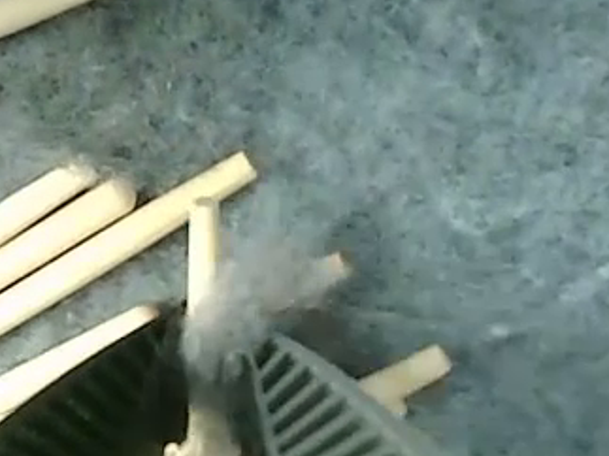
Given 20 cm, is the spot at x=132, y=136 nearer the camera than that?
Yes

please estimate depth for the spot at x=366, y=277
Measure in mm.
129 mm

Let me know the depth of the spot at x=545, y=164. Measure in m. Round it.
0.12 m

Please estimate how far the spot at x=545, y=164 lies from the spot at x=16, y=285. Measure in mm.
81 mm

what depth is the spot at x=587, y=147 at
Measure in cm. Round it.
12 cm

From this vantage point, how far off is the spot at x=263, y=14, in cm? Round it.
12 cm

